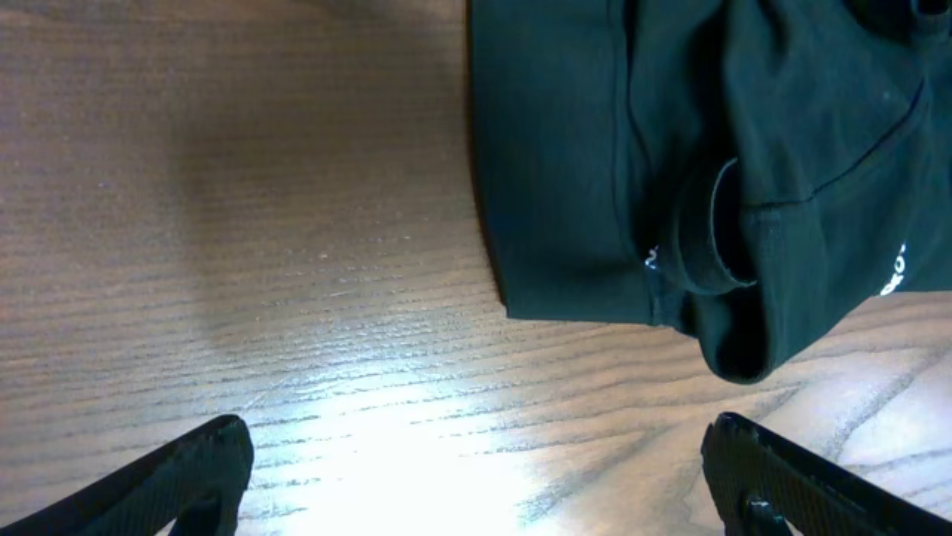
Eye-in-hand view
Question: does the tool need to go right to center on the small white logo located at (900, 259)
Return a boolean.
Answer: true

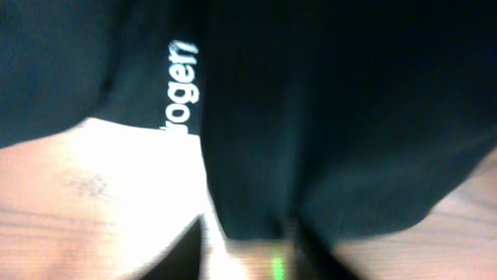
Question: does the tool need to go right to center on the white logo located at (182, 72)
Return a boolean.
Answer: false

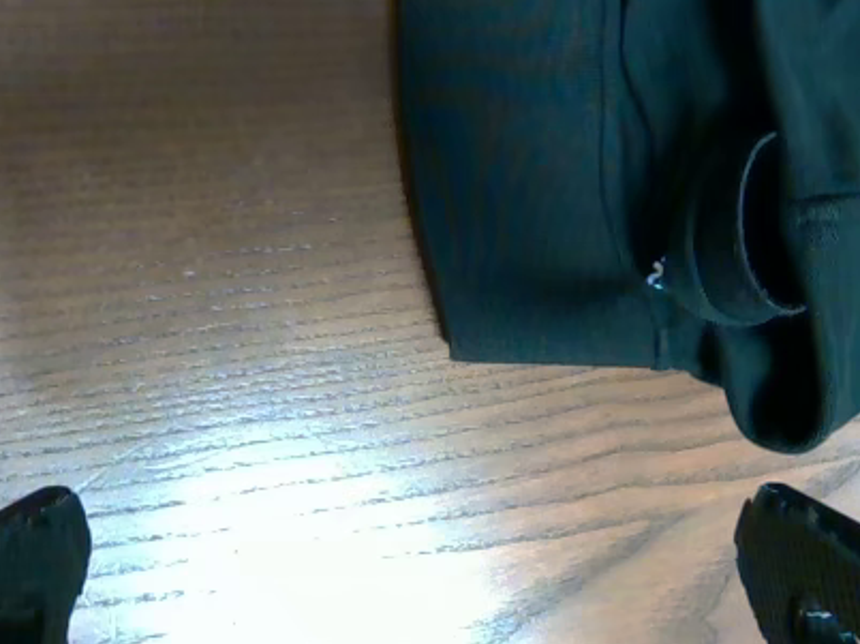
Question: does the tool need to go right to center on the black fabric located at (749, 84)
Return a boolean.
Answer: true

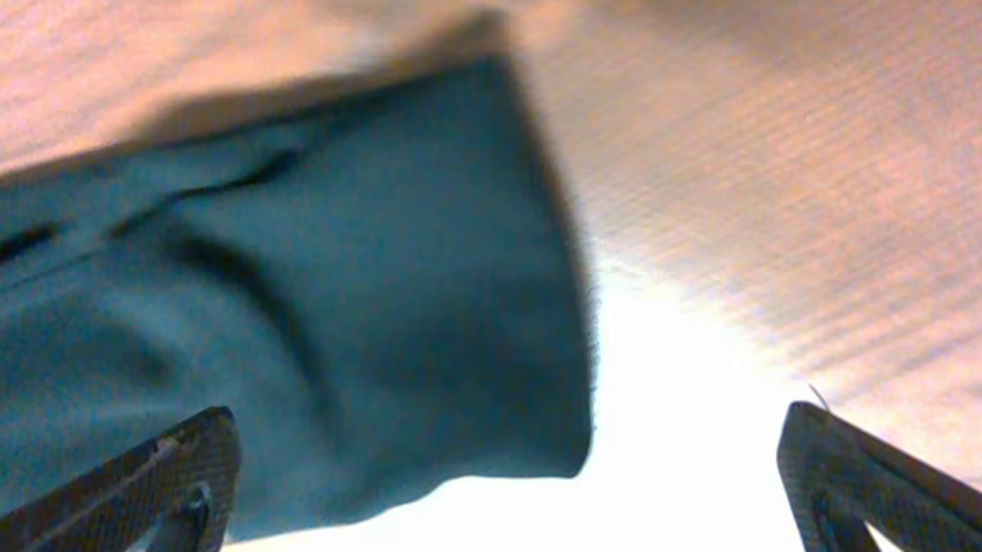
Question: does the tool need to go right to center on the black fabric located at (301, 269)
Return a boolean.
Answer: false

